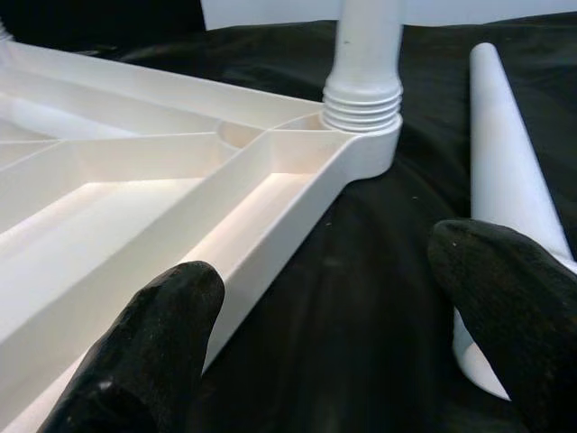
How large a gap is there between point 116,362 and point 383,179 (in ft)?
0.649

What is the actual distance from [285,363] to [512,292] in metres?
0.082

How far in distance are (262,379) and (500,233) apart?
0.087 metres

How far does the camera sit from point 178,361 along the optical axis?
0.071 m

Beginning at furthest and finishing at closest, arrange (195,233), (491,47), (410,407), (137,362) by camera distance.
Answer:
(491,47) → (195,233) → (410,407) → (137,362)

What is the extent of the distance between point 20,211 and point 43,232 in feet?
0.069

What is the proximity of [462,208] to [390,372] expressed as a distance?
0.383 ft

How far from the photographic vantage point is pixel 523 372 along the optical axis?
0.067m

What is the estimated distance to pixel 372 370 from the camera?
0.128m

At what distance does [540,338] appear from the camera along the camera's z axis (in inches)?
2.47

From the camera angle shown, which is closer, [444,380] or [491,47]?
[444,380]

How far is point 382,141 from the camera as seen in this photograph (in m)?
0.212

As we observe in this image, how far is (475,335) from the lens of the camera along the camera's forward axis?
0.081m

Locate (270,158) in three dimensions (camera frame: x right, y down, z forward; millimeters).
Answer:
(-10, -32, 216)

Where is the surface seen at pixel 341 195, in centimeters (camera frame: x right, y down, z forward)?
(3.1, -1.0, 21.4)

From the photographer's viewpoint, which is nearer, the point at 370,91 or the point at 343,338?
the point at 343,338

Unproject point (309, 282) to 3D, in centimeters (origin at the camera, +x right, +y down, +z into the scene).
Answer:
(0.9, 3.1, 15.9)

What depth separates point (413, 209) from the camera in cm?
20.6

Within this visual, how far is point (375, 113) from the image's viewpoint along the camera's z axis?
206 mm

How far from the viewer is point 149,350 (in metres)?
0.064

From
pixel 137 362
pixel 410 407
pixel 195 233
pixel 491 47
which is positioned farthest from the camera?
pixel 491 47

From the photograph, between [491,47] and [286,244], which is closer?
[286,244]

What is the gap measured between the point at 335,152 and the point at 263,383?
0.392 ft
